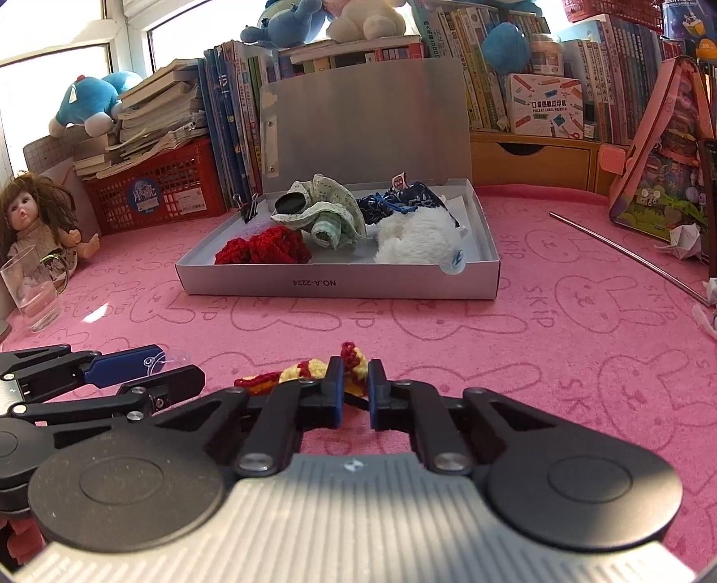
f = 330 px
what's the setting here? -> it's a sunny indoor spot by some windows, with books and toys around the back of a covered table.
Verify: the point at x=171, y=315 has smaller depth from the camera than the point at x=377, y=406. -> nope
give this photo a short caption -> robot gripper at a cluttered pink table
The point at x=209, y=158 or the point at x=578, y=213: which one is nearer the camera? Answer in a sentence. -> The point at x=578, y=213 is closer.
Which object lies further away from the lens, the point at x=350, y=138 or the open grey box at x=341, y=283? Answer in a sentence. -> I'd go with the point at x=350, y=138.
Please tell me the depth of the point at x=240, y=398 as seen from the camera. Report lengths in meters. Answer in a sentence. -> The point at x=240, y=398 sits about 0.09 m away.
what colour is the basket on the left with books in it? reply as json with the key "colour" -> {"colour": "red"}
